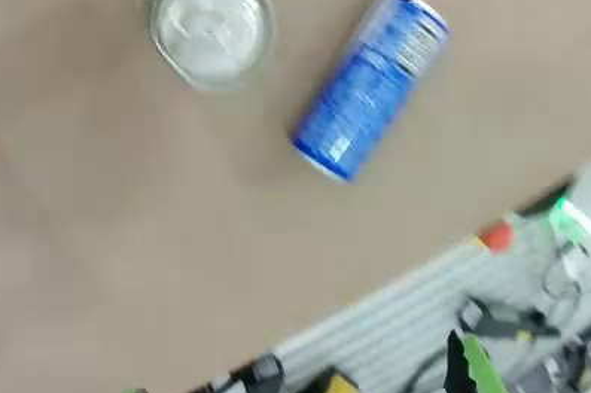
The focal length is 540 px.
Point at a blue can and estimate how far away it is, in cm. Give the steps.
Location: (368, 85)
Opposite edges: (338, 64), (404, 107)
Apparent span = sqrt((404 - 338)^2 + (107 - 64)^2) = 79 px
True span: about 5.5 cm
Depth = focal length * true span / apparent span = 540 * 5.5 / 79 = 37.6 cm
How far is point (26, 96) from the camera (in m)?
0.324
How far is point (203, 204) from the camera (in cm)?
40.5
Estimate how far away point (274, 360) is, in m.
0.694
